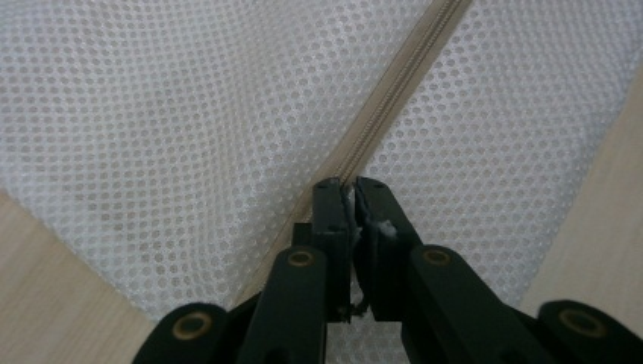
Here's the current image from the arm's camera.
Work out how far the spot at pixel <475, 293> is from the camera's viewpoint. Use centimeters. ~5.8cm
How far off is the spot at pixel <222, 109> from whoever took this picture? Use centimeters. ~10.9cm
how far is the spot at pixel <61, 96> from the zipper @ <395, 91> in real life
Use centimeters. ~11.0cm
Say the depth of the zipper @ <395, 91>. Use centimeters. ~10.7cm
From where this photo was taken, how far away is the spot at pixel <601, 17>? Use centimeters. ~11.7cm
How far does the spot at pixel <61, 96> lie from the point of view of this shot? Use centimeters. ~10.8cm
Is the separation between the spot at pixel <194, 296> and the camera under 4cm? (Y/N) N
